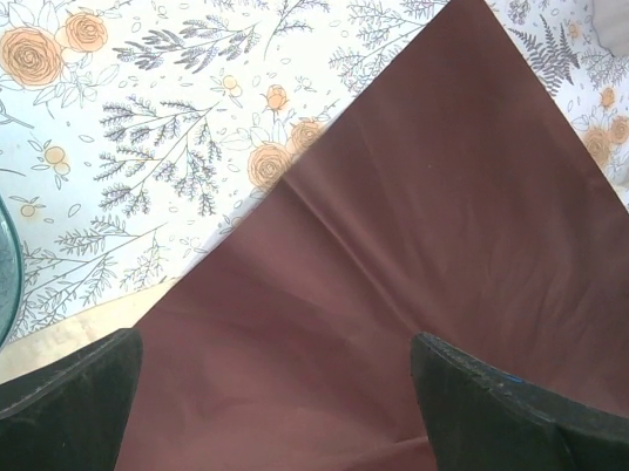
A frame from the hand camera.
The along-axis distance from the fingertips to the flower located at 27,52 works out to 23 centimeters.
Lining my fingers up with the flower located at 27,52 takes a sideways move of 17 centimeters left.
